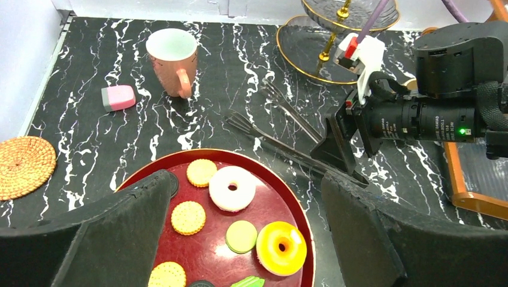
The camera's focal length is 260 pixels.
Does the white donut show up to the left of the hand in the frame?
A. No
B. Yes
B
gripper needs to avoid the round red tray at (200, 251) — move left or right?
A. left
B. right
B
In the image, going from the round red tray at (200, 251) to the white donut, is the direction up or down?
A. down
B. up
B
